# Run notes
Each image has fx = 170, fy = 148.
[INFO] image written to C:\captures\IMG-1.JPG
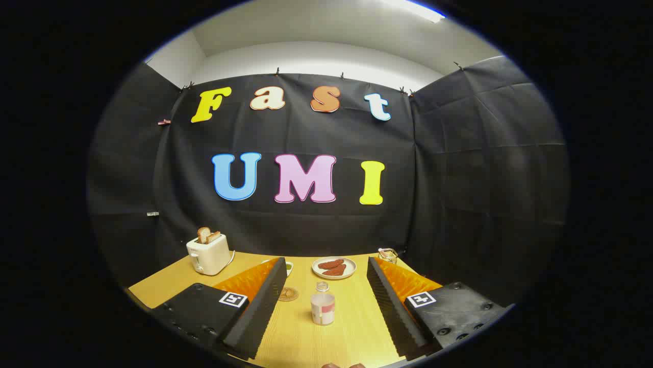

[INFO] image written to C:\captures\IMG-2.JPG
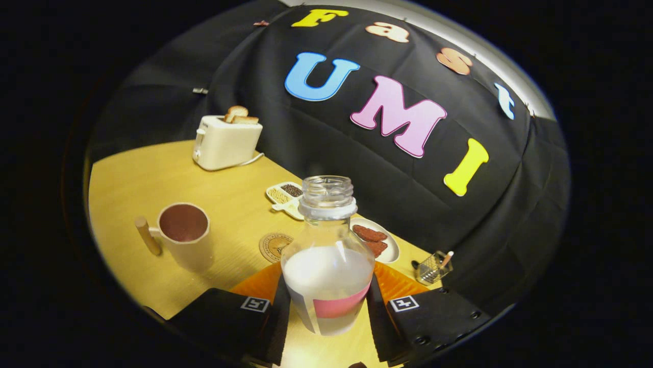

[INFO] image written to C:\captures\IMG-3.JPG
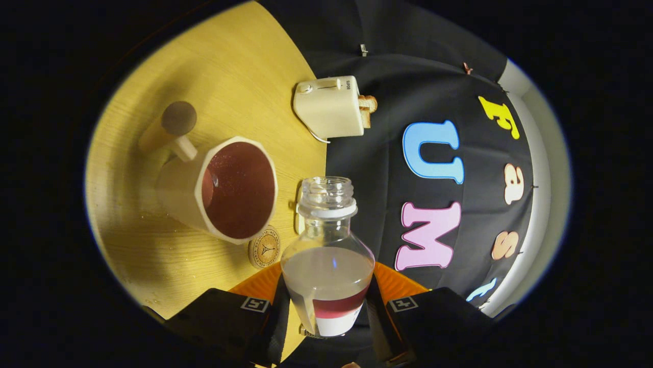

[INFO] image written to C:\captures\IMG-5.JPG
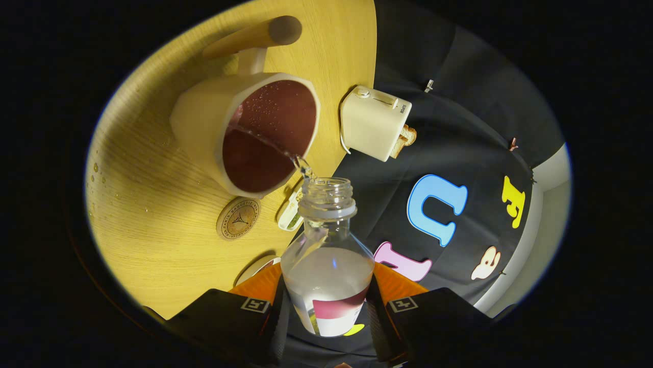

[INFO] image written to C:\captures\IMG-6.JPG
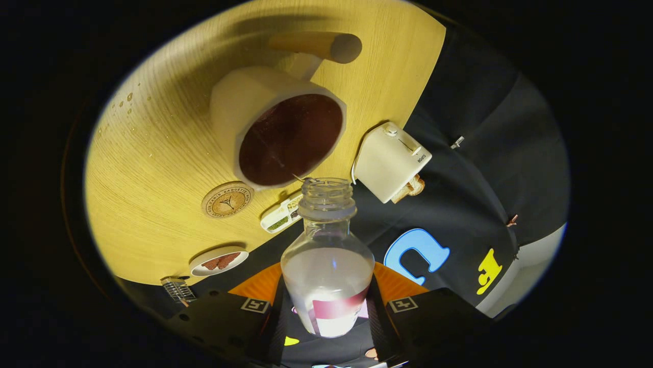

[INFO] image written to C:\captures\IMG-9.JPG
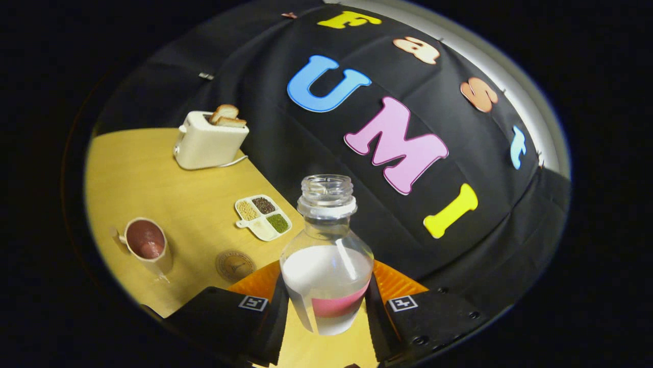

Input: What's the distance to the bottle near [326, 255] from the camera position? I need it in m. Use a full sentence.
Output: Relative to the camera, the bottle near [326, 255] sits at a depth of 0.087 m.
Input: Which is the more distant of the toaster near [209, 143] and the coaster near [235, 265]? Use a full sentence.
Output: As for the toaster near [209, 143] and the coaster near [235, 265], the farther away is the toaster.
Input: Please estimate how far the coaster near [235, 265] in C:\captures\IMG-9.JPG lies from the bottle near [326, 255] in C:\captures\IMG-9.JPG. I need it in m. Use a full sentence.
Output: The distance from the coaster near [235, 265] in C:\captures\IMG-9.JPG to the bottle near [326, 255] in C:\captures\IMG-9.JPG is 0.297 m.
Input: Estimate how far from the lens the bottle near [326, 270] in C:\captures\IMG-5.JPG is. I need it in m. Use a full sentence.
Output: The scene depth at the bottle near [326, 270] in C:\captures\IMG-5.JPG is 0.082 m.
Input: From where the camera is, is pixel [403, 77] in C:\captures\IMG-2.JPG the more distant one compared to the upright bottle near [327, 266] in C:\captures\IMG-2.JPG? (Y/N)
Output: Y
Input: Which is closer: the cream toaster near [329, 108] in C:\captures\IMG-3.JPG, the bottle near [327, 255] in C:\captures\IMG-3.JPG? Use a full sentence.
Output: Of the cream toaster near [329, 108] in C:\captures\IMG-3.JPG and the bottle near [327, 255] in C:\captures\IMG-3.JPG, the lower depth value goes to the bottle.
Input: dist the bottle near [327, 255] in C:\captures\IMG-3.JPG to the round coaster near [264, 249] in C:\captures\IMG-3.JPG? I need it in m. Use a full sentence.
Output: The estimated distance from the round coaster near [264, 249] in C:\captures\IMG-3.JPG to the bottle near [327, 255] in C:\captures\IMG-3.JPG is 0.211 m.
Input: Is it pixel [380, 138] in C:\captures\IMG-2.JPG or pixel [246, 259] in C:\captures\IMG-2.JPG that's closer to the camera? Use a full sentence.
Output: Between pixel [380, 138] in C:\captures\IMG-2.JPG and pixel [246, 259] in C:\captures\IMG-2.JPG, the one closer to the camera is pixel [246, 259] in C:\captures\IMG-2.JPG.
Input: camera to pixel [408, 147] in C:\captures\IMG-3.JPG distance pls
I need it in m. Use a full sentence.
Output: Looking through the camera, pixel [408, 147] in C:\captures\IMG-3.JPG is about 0.654 m away.
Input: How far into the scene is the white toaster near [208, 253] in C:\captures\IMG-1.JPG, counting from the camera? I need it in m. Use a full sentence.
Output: The photo places the white toaster near [208, 253] in C:\captures\IMG-1.JPG at a depth of 0.486 m.
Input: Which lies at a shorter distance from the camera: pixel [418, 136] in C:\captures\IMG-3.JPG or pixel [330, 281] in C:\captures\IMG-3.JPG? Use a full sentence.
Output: Of pixel [418, 136] in C:\captures\IMG-3.JPG and pixel [330, 281] in C:\captures\IMG-3.JPG, the shallower in depth is pixel [330, 281] in C:\captures\IMG-3.JPG.
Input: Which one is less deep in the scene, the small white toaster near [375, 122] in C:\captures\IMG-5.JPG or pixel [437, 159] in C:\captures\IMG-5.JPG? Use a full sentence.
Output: Between the small white toaster near [375, 122] in C:\captures\IMG-5.JPG and pixel [437, 159] in C:\captures\IMG-5.JPG, the one more in the foreground is the small white toaster near [375, 122] in C:\captures\IMG-5.JPG.
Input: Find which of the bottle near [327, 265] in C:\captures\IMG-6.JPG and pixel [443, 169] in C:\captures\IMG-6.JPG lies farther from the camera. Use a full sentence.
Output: Of the bottle near [327, 265] in C:\captures\IMG-6.JPG and pixel [443, 169] in C:\captures\IMG-6.JPG, the one with the larger depth is pixel [443, 169] in C:\captures\IMG-6.JPG.
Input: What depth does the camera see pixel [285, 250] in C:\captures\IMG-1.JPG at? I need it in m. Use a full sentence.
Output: The z-distance from the camera to pixel [285, 250] in C:\captures\IMG-1.JPG is 0.910 m.
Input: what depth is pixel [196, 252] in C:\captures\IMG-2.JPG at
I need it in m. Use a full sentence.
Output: Pixel [196, 252] in C:\captures\IMG-2.JPG sits 0.143 m from the camera.
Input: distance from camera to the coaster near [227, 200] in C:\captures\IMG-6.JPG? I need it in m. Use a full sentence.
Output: The distance between the lens and the coaster near [227, 200] in C:\captures\IMG-6.JPG is 0.228 m.
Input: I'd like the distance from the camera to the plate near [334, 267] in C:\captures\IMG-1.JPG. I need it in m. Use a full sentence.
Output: Seen from the camera, the plate near [334, 267] in C:\captures\IMG-1.JPG lies at a depth of 0.675 m.
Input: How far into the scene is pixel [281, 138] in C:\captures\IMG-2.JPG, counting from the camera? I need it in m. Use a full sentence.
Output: Pixel [281, 138] in C:\captures\IMG-2.JPG has a depth from the camera of 0.717 m.
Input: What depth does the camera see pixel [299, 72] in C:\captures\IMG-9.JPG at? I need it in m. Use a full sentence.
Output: Measured from the camera, pixel [299, 72] in C:\captures\IMG-9.JPG is 0.563 m away.
